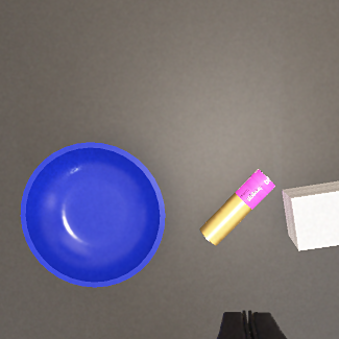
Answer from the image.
Depth to the battery at (237,207), please. Measure in metres. Number only.
Answer:
0.27
What's the depth of the bowl at (93,214) in this frame? Measure in metres. Number only.
Answer:
0.29
Estimate the true distance between the point at (23,27) and the battery at (237,207). Measure in metres. Number only.
Answer:
0.17
Say how far the point at (76,206) is from the point at (15,214). Measure in metres. Number only.
Answer:
0.04
Can you measure the bowl at (93,214) to the point at (175,12)? Measure in metres. Number only.
Answer:
0.13
Tell me the distance from the viewpoint to the point at (15,214). Measure in metres. Number only.
Answer:
0.30
